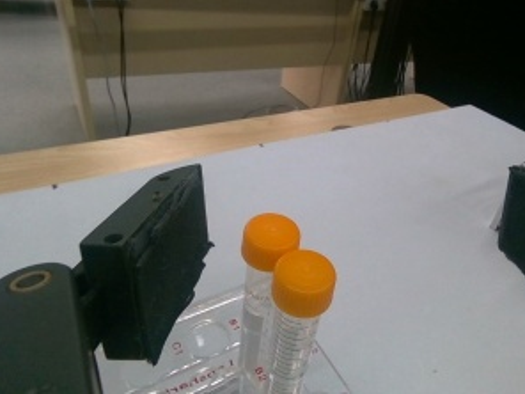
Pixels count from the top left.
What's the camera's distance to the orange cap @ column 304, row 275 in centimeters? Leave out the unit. 12.4
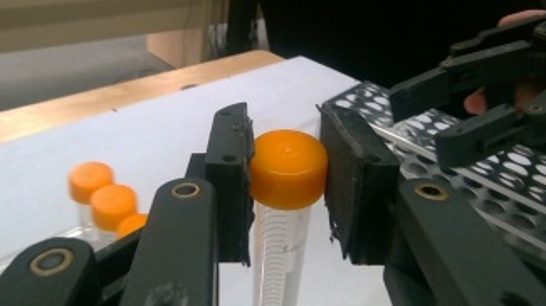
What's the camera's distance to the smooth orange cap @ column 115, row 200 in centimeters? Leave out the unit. 16.8
